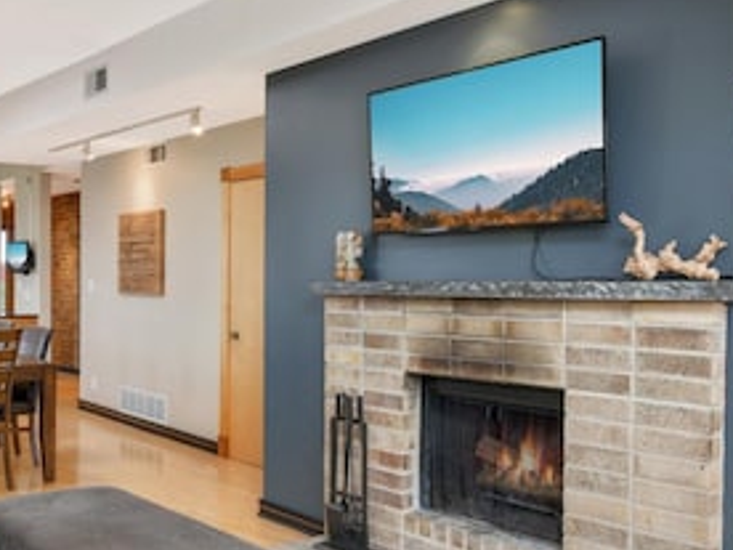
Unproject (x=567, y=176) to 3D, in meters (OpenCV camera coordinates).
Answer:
(0.69, -0.35, 3.24)

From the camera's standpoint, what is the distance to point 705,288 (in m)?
2.87

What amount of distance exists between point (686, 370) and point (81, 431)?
4.99 m

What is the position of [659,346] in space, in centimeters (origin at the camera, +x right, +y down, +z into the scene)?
(93, 24, 299)

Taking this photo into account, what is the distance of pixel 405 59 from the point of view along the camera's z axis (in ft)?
12.6

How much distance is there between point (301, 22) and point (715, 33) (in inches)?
65.6

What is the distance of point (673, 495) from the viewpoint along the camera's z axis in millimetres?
2951

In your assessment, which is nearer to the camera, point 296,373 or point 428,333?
point 428,333

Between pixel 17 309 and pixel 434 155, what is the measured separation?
661 centimetres

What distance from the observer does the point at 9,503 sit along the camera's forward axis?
292 cm

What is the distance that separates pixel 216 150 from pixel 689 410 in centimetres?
401

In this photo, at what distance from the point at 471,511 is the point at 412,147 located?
1.55 meters

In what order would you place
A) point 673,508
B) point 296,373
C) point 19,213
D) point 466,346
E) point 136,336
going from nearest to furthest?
point 673,508 < point 466,346 < point 296,373 < point 136,336 < point 19,213

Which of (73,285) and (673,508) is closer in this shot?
(673,508)

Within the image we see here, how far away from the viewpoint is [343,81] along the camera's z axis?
4.13m

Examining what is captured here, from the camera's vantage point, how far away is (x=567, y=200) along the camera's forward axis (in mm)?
3242

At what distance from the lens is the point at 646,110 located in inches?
123

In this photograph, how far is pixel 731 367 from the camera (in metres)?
2.93

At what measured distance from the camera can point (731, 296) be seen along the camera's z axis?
2852 millimetres

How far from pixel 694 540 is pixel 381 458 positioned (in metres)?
1.34

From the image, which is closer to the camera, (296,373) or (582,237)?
(582,237)

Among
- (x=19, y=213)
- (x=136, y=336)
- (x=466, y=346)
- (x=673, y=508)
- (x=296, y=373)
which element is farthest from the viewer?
(x=19, y=213)

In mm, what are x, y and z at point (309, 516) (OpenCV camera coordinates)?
(-299, 1209, 4282)
